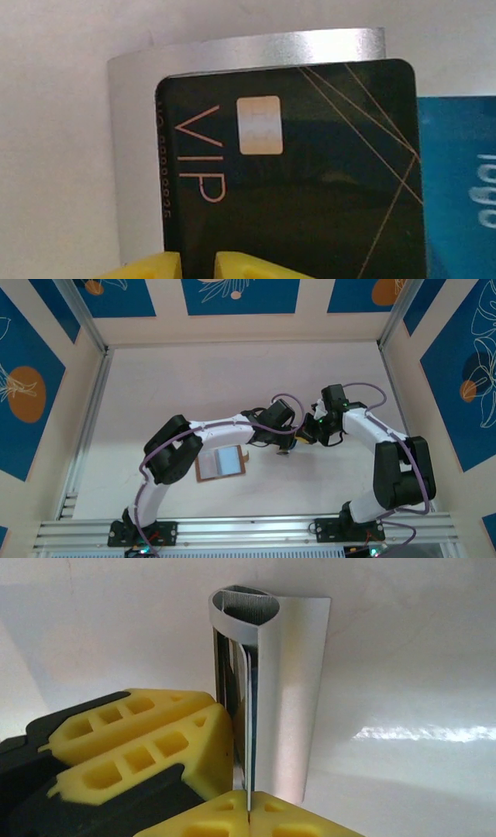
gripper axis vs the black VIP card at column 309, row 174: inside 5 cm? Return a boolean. true
